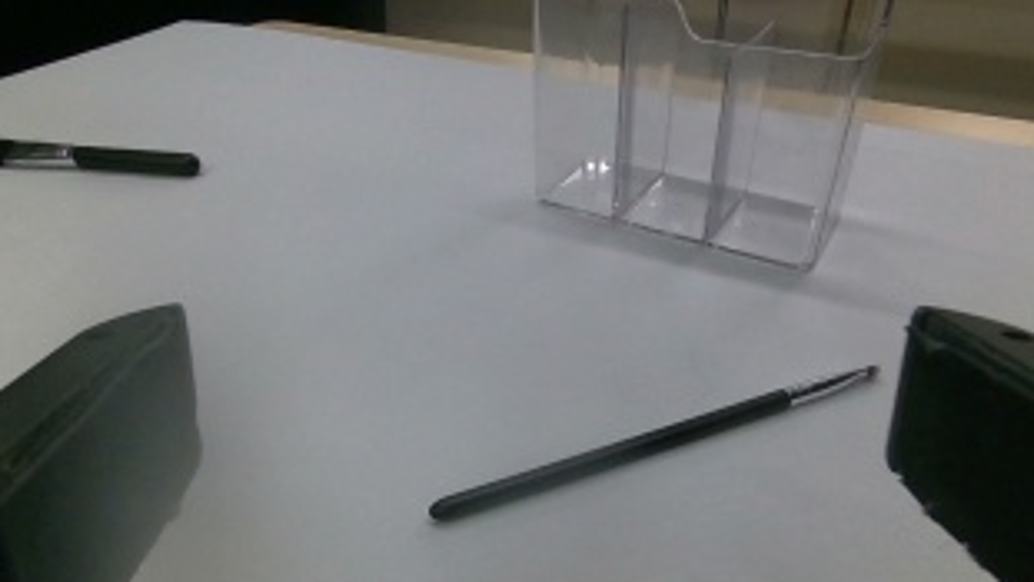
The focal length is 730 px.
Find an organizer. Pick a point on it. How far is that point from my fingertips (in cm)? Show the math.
Where the fingertips would meet: at (534, 323), depth ≈ 11.2 cm
Organizer: at (706, 74), depth ≈ 26.5 cm
Forward = object depth - fingertip depth = 26.5 - 11.2 = 15.3 cm
Right of the fingertips ≈ 7.5 cm
Down from the fingertips ≈ -8.2 cm
Total distance = √(forward² + right² + down²) = √(15.3² + 7.5² + (-8.2)²) = 18.9 cm
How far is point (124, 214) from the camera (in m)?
0.356
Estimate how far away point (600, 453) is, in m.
0.207
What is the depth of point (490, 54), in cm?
61.8
